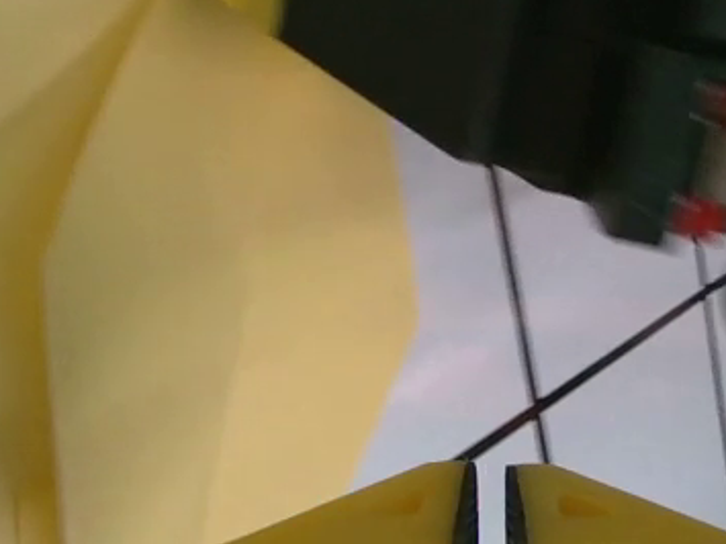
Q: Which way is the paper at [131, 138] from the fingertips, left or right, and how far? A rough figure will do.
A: To line the gripper up with the paper at [131, 138], it needs to move 6 centimeters left.
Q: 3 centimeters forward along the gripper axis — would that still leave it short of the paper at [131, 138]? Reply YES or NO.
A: YES
